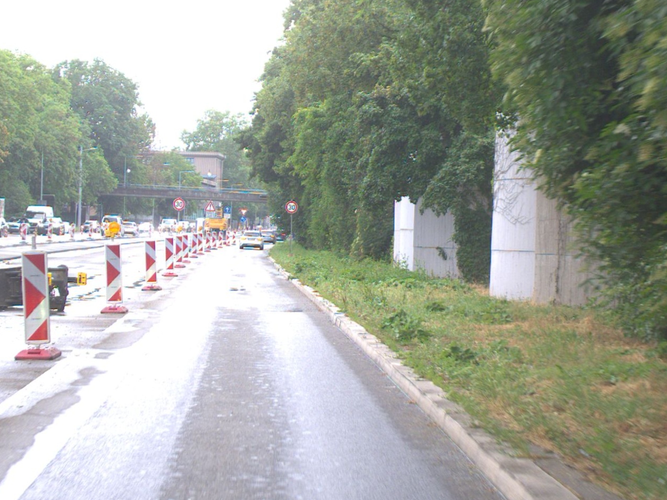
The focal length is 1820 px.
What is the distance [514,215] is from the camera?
3931 cm

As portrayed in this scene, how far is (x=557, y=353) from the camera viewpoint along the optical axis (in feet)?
65.8

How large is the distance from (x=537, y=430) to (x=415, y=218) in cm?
4558

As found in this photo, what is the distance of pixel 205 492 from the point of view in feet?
34.6

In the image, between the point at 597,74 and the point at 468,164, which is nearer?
the point at 597,74

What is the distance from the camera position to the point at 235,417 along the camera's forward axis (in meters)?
14.7

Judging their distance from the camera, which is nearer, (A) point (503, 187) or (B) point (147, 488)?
(B) point (147, 488)

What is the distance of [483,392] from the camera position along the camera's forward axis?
49.0 feet

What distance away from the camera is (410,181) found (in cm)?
4682

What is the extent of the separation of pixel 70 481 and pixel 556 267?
954 inches

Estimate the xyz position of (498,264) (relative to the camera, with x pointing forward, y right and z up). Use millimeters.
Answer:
(46300, 4182, -375)

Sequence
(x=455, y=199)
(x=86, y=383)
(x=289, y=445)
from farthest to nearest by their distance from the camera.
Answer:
(x=455, y=199)
(x=86, y=383)
(x=289, y=445)

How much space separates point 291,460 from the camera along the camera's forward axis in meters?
12.1

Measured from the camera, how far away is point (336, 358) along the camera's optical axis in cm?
2148

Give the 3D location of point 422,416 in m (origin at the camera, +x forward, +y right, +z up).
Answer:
(15.02, 0.73, -1.36)

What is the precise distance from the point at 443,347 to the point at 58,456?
972cm

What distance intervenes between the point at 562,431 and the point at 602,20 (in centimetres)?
290

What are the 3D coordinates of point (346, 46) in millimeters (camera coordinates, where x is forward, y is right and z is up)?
(55943, 412, 6203)

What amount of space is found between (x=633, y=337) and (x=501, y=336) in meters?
2.01

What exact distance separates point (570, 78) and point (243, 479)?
312 centimetres

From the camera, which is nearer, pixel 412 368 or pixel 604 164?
pixel 604 164

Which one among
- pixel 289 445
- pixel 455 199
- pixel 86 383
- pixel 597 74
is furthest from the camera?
pixel 455 199

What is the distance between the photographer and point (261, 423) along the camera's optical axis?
1438 cm
